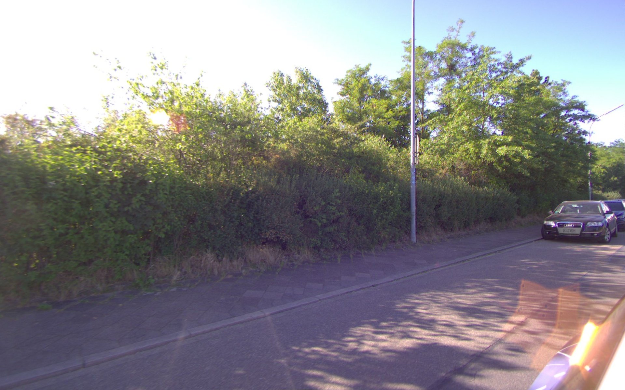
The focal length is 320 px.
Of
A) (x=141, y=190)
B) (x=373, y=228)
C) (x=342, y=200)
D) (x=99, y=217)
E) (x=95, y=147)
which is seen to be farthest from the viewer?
(x=373, y=228)

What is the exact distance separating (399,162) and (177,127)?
7328 mm

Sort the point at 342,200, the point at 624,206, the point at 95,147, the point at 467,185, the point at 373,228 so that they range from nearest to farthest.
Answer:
1. the point at 95,147
2. the point at 342,200
3. the point at 373,228
4. the point at 467,185
5. the point at 624,206

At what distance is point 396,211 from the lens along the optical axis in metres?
9.57

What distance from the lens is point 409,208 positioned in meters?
10.1

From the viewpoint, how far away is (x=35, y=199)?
4523mm

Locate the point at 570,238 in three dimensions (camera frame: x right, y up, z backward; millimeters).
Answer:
(9657, -1666, -11905)

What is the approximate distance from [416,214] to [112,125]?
27.6ft

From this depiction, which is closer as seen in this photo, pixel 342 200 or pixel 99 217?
pixel 99 217

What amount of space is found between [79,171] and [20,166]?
0.67 m

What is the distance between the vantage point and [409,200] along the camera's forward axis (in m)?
10.2

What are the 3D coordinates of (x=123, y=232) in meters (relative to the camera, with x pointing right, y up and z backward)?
(-3.03, -0.65, -5.29)

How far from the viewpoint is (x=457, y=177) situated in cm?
1389

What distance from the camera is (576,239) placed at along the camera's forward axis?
37.6 ft

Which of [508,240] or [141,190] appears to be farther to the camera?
[508,240]

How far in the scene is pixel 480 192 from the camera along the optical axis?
13.6 meters

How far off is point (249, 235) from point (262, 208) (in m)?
0.59

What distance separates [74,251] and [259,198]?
317 centimetres

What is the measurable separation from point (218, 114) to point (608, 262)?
375 inches

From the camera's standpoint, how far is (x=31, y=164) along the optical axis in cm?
451

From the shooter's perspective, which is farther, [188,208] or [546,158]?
[546,158]

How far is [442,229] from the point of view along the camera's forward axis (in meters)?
11.6

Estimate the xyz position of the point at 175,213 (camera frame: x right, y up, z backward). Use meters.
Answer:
(-2.30, -0.37, -5.60)
